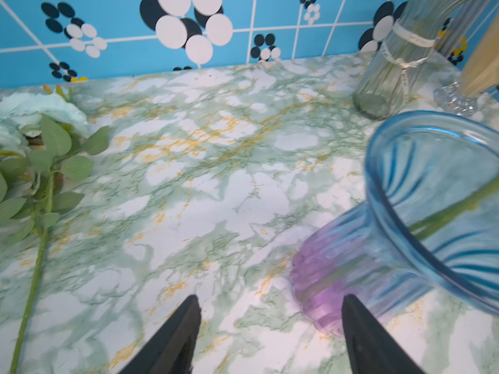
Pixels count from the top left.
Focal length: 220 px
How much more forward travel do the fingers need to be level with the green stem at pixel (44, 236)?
About 0.152 meters.
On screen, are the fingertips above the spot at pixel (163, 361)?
Yes.
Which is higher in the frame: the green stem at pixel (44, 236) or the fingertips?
The green stem at pixel (44, 236).
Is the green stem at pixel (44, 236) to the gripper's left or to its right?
Left.
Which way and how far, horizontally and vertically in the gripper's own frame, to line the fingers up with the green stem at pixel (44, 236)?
Left: 0.276 meters, down: 0.090 meters.
